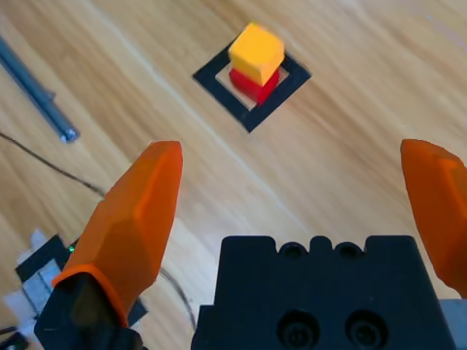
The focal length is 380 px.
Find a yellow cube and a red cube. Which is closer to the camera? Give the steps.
Yellow cube: at (256, 53), depth ≈ 37.4 cm
Red cube: at (259, 92), depth ≈ 41.7 cm
Depths: 37.4 < 41.7
Closer to the camera: yellow cube
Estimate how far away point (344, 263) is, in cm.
7.7
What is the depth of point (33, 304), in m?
0.381
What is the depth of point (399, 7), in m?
0.469
